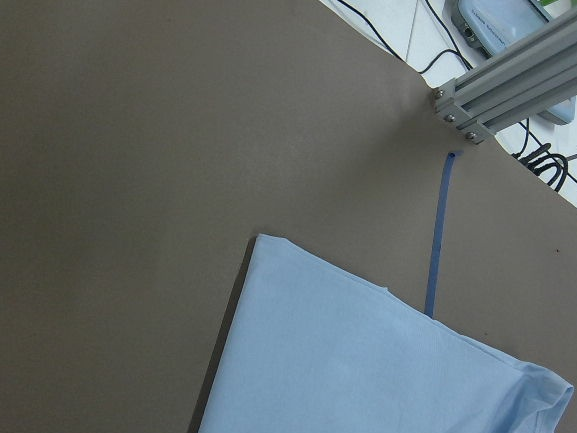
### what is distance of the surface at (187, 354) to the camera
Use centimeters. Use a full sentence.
Seen from the camera, the surface at (187, 354) lies at a depth of 27 cm.

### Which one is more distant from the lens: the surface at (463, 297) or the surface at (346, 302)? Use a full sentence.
Comparing how far the surface at (463, 297) and the surface at (346, 302) are from the camera, the farther is the surface at (463, 297).

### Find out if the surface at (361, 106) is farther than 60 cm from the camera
nope

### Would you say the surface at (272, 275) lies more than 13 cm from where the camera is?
yep

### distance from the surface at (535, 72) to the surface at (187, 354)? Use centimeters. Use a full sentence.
The real-world distance between the surface at (535, 72) and the surface at (187, 354) is approximately 35 cm.

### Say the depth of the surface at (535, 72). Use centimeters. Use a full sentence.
Measured from the camera, the surface at (535, 72) is 39 cm away.

